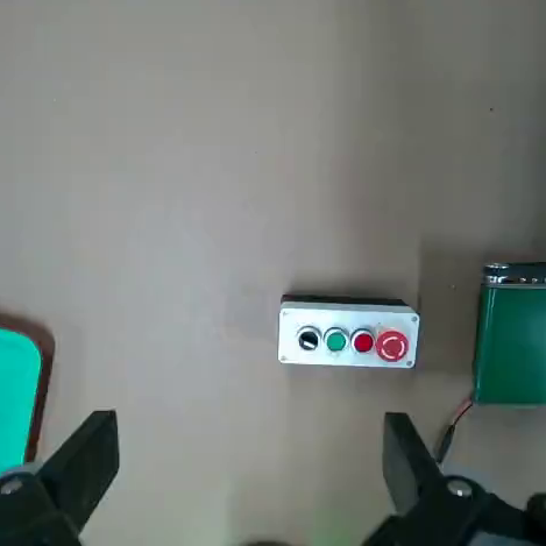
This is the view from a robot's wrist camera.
To come in line with the gripper, the small red button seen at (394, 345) has to travel across the image to the left.
In the image, the sideways direction away from the control box seen at (324, 331) for the gripper is left.
